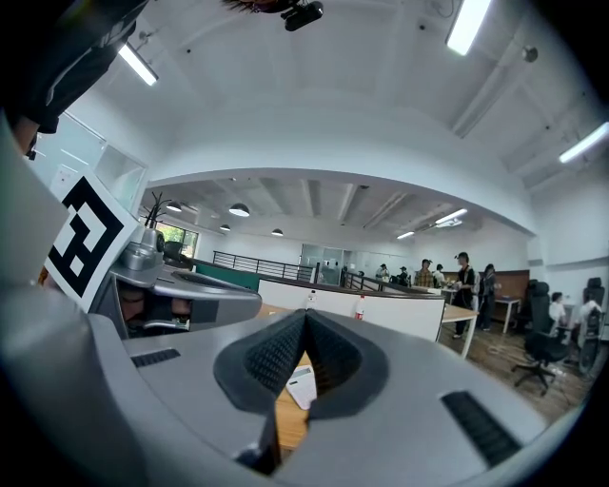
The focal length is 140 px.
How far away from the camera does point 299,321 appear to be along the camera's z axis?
0.310 ft

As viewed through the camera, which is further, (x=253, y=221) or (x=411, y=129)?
(x=253, y=221)

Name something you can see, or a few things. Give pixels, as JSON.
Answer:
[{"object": "calculator", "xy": [300, 387]}]

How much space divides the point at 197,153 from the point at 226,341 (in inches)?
105.32

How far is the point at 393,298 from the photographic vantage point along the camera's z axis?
1.062 metres

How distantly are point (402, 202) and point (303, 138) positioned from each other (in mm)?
3634

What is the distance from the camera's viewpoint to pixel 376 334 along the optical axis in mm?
68

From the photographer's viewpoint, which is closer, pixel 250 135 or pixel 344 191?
pixel 250 135

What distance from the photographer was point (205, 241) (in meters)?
5.218

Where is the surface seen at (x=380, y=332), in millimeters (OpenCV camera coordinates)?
(43, 53, 69)

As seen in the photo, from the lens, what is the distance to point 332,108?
1540 millimetres

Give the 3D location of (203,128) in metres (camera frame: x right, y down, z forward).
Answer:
(-1.754, -1.910, 1.756)

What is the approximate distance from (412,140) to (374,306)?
2.061 m

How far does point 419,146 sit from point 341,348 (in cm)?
231.3

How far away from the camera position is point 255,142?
1.563m

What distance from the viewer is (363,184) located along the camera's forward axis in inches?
58.21

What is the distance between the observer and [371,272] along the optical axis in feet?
15.956

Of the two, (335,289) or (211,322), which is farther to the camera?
(335,289)
